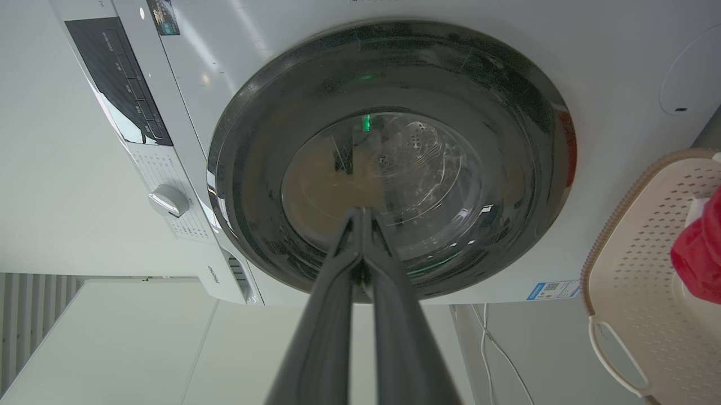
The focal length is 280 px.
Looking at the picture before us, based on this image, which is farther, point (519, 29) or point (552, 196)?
point (552, 196)

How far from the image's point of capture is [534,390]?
0.85 m

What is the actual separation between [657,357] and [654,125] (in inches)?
13.15

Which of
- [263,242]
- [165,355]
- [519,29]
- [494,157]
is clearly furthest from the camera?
[165,355]

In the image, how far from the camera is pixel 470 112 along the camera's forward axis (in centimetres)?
31.3

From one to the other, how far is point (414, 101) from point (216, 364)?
127.7 cm

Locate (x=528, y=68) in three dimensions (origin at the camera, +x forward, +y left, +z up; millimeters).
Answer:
(267, -165, 127)

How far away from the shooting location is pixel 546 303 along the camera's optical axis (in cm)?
79.1

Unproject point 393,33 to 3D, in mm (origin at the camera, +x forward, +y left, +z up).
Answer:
(247, -31, 148)

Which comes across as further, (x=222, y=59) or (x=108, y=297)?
(x=108, y=297)

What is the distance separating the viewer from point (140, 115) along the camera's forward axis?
1.216 ft

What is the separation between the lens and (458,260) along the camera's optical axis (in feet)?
1.66

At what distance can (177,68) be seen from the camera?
321 millimetres

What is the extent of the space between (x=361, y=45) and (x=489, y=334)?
128.3cm

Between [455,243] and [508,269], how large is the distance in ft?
0.51

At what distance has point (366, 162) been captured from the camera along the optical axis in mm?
426

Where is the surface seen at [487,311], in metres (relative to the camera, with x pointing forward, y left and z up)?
(1.176, -0.546, -0.474)

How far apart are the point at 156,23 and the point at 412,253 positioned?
492 mm

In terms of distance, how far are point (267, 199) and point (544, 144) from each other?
0.37 m

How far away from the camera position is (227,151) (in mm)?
324

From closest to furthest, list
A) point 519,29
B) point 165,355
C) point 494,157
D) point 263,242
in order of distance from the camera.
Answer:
point 519,29
point 494,157
point 263,242
point 165,355

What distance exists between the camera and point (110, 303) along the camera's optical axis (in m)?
1.29
